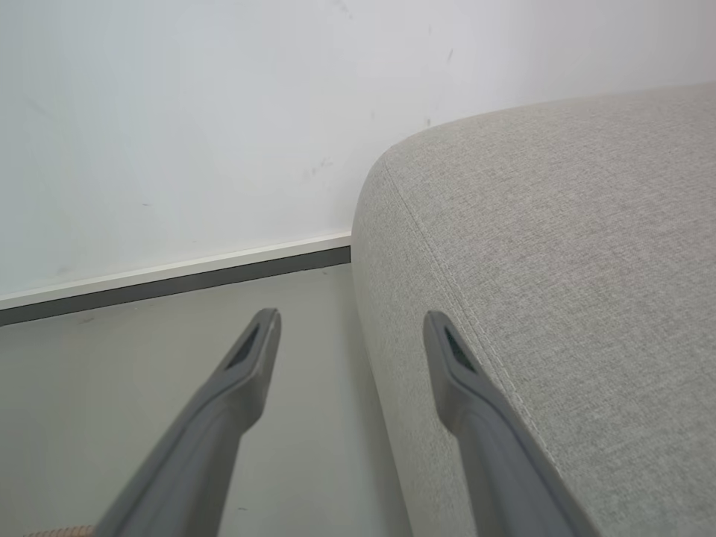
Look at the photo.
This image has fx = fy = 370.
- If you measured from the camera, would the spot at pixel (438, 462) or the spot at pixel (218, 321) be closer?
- the spot at pixel (438, 462)
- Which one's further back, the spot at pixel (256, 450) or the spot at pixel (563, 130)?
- the spot at pixel (256, 450)
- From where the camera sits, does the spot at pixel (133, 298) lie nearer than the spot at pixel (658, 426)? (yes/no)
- no
